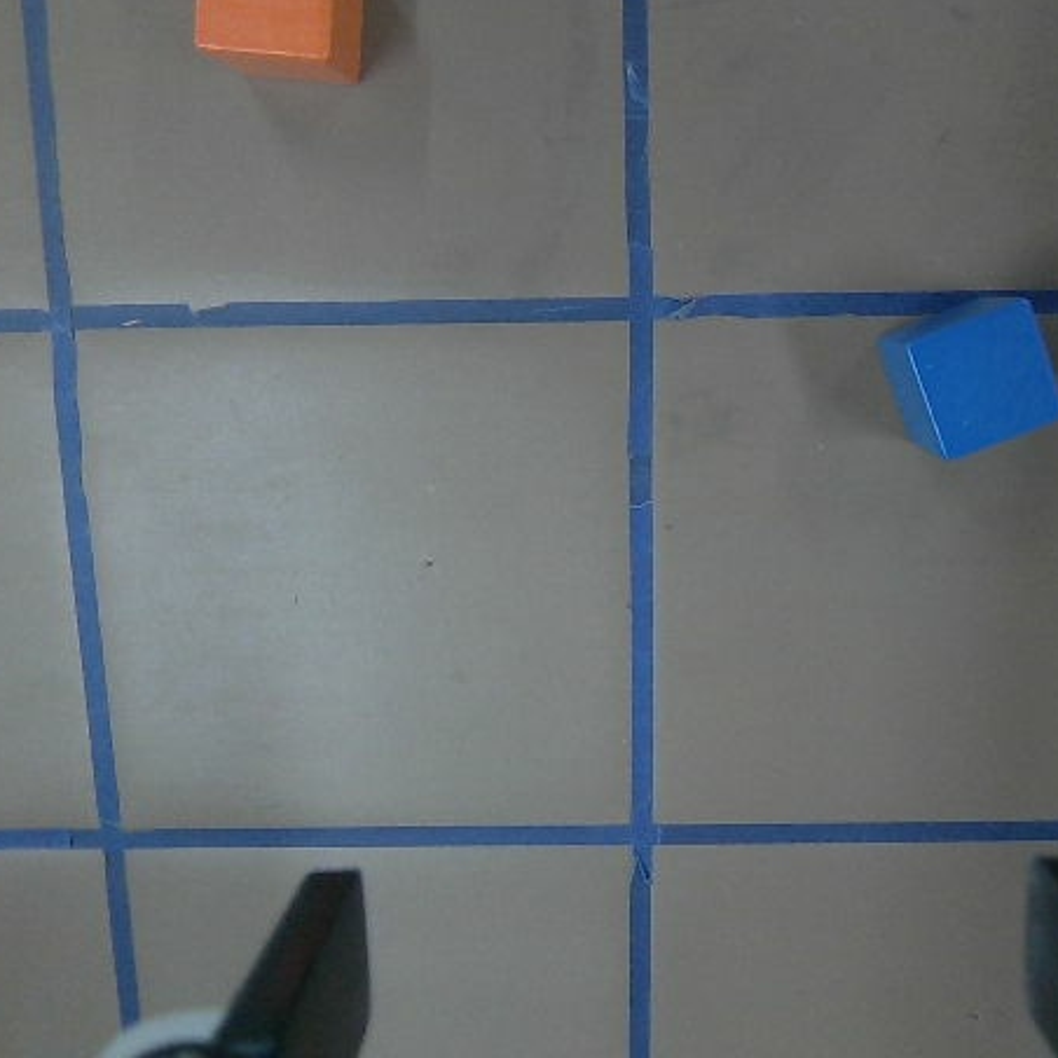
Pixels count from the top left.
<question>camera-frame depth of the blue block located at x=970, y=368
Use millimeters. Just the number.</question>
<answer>405</answer>
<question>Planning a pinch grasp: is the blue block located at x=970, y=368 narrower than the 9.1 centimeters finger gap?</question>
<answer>Yes</answer>
